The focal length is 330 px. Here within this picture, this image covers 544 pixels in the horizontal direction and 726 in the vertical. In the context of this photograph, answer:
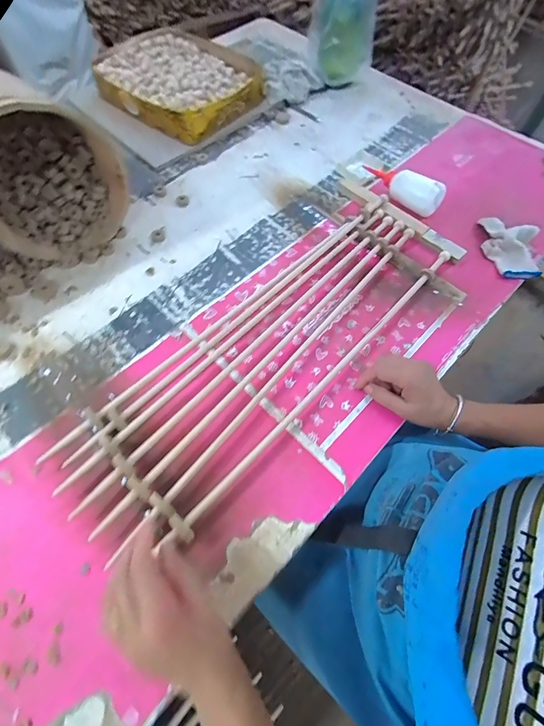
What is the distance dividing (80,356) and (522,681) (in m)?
0.580

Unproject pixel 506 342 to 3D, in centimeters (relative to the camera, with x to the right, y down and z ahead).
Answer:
(87.0, -7.6, 124.2)

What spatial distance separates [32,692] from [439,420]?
1.773ft

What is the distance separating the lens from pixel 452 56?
42.91 inches

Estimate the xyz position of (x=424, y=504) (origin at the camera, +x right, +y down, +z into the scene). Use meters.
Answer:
(0.169, 0.156, 0.370)

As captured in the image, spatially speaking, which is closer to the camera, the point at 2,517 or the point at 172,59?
the point at 2,517

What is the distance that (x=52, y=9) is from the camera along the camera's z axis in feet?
5.059

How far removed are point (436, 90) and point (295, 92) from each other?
753 millimetres

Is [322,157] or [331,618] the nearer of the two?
[331,618]

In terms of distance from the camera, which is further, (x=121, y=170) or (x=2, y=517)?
(x=121, y=170)

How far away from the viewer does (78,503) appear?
409 millimetres

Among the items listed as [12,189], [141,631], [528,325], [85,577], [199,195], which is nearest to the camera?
[141,631]

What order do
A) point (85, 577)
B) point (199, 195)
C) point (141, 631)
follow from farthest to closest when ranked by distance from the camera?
point (199, 195) > point (85, 577) > point (141, 631)

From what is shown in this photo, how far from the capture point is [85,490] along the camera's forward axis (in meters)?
0.413

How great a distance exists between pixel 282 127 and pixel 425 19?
74.8 cm

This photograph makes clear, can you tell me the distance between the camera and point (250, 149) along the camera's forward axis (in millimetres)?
757

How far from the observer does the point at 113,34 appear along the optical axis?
6.090ft

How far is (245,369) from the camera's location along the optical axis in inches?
20.10

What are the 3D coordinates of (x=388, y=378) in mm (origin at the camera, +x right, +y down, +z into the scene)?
(161, 22, 464)

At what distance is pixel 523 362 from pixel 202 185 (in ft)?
3.897

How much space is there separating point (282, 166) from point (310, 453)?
0.628 metres

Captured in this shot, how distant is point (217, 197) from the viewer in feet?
2.277

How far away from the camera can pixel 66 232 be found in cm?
59.8
